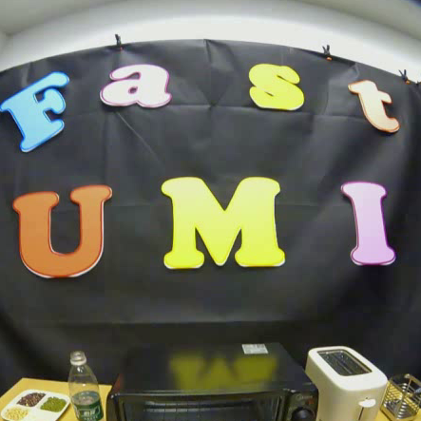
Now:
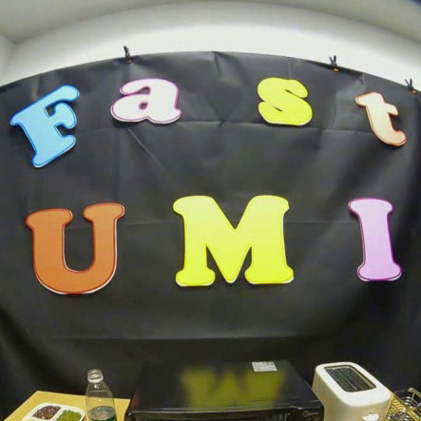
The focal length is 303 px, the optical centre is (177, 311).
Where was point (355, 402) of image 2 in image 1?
[351, 387]
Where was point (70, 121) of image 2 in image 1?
[59, 106]
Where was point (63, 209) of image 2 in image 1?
[49, 192]
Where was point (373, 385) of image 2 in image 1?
[368, 369]
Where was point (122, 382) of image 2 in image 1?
[108, 367]
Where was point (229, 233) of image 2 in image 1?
[219, 215]
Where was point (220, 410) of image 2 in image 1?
[209, 392]
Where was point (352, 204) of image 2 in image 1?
[344, 188]
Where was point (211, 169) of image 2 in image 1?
[201, 152]
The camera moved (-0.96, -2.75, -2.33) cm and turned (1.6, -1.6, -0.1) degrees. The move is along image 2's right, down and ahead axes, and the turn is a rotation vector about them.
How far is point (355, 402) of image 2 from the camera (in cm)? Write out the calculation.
Same point in image 1: (351, 387)
Lens distortion: too large to triangulate
Depth by eye ~ 46.4 cm
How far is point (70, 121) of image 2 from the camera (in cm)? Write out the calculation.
Same point in image 1: (59, 106)
Lens distortion: too large to triangulate
Depth by eye ~ 73.1 cm
